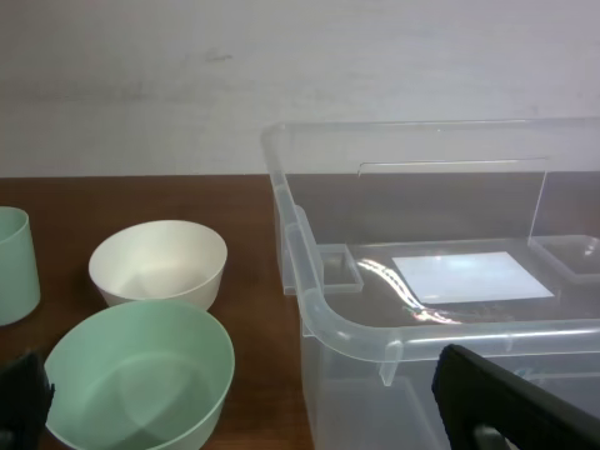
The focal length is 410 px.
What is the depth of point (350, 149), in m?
0.390
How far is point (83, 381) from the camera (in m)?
0.277
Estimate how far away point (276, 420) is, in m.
0.270
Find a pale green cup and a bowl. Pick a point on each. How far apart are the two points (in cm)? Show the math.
Pale green cup: at (140, 364), depth: about 30.6 cm
Bowl: at (160, 261), depth: about 40.4 cm
Offset in the image plane: about 6.9 cm
Depth offset = 40.4 - 30.6 = 9.8 cm
Straight-line distance = sqrt(offset in the image plane^2 + depth offset^2) = sqrt(6.9^2 + 9.8^2) = 12.0 cm
